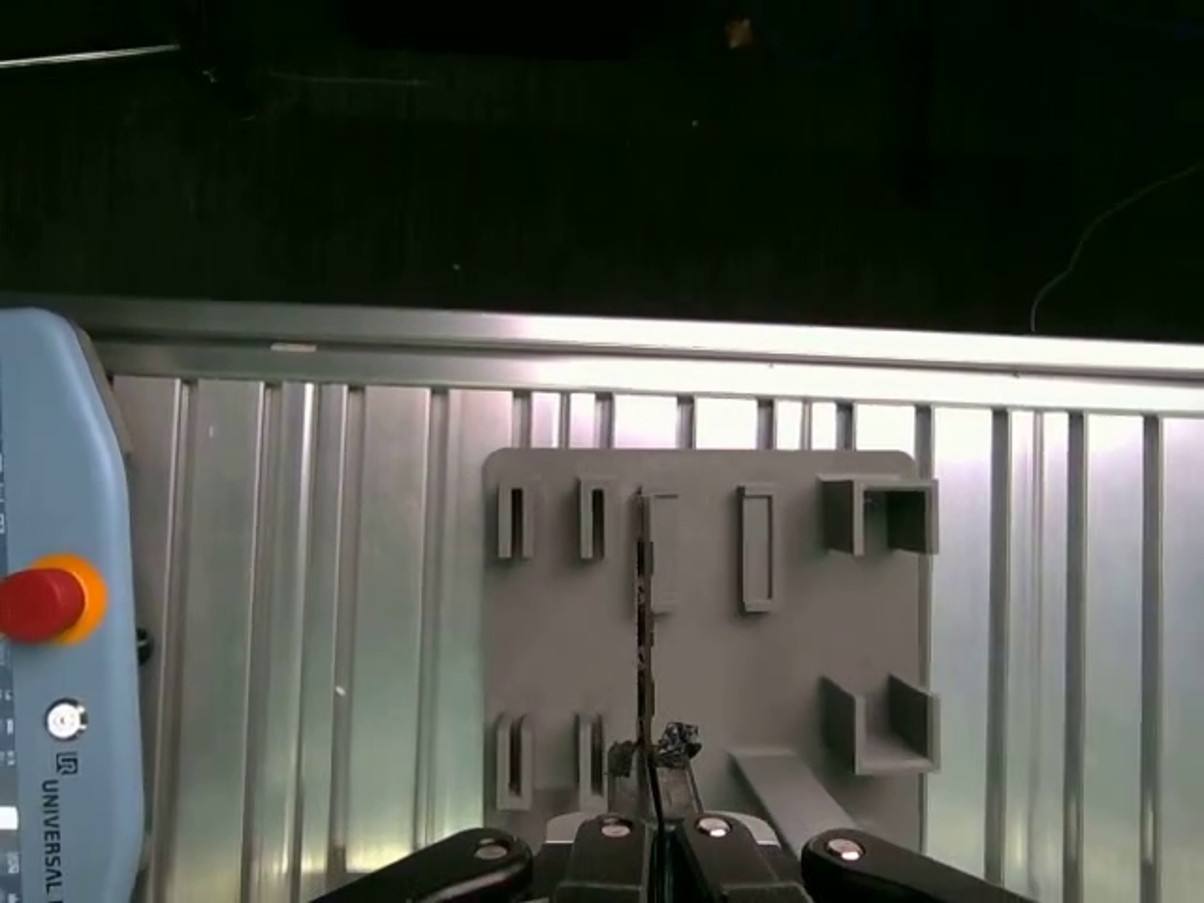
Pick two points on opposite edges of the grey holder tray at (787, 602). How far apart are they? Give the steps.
Real span ≈ 20.8 cm
Opposite edges: (486, 649), (922, 649)
Apparent span = 922 − 486 = 436 px
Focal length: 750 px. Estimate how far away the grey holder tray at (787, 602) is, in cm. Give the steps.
Distance from the camera = focal length × real span / apparent span = 750 × 20.8 / 436 = 35.8 cm
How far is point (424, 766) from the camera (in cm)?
35.0
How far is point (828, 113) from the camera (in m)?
1.160
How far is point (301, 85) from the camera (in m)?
1.106
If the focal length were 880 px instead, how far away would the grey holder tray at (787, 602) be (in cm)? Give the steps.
Distance from the camera = focal length × real span / apparent span = 880 × 20.8 / 436 = 42.0 cm
